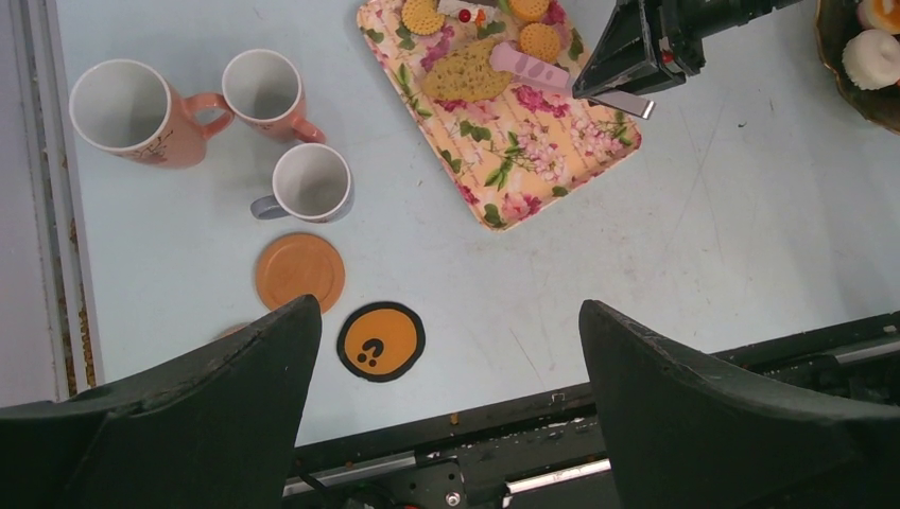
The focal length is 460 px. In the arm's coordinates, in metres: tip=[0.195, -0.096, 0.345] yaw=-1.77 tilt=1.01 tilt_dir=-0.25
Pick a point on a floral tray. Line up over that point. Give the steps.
Floral tray: pixel (523, 143)
Where the gripper would land: (424, 311)
Offset right in the image: about 0.109 m
Offset up in the image: about 0.185 m
Image right, in the arm's axes = (cos(yaw), sin(yaw)) = (cos(-1.77), sin(-1.77)) = (-0.198, -0.980)
Image up, in the arm's axes = (-sin(yaw), cos(yaw)) = (0.980, -0.198)
Move = offset right * image right + offset up * image up = 0.109 * (-0.198, -0.980) + 0.185 * (0.980, -0.198) = (0.160, -0.143) m
Goal = tip + move = (0.195, -0.096) + (0.160, -0.143) = (0.355, -0.239) m
Distance to move = sqrt(0.160^2 + (-0.143)^2) = 0.215 m
Already lined up (within 0.02 m)? 0.215 >= 0.02, so no
